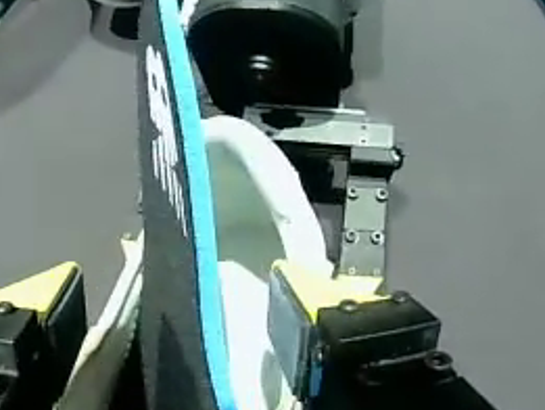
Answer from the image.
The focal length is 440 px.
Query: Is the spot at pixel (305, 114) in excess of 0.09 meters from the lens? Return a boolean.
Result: true
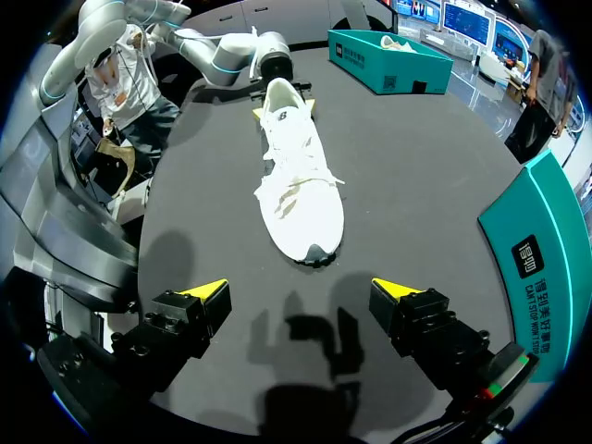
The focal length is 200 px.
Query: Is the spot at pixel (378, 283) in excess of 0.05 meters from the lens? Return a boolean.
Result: true
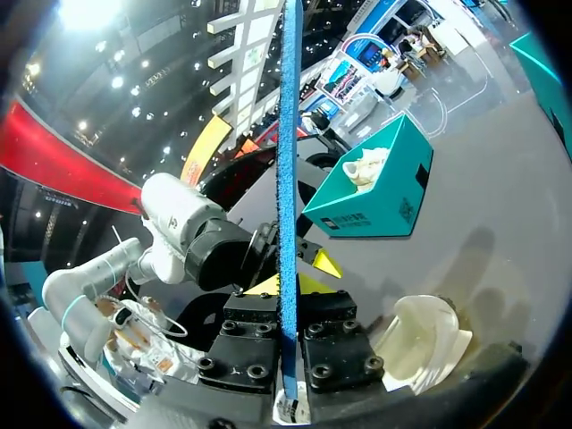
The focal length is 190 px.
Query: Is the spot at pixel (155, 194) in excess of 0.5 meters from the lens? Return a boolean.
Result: false
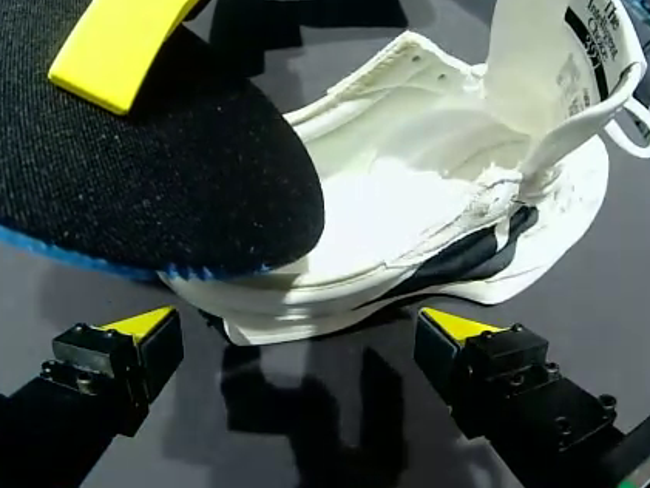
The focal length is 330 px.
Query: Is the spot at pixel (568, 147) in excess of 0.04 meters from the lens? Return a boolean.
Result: true
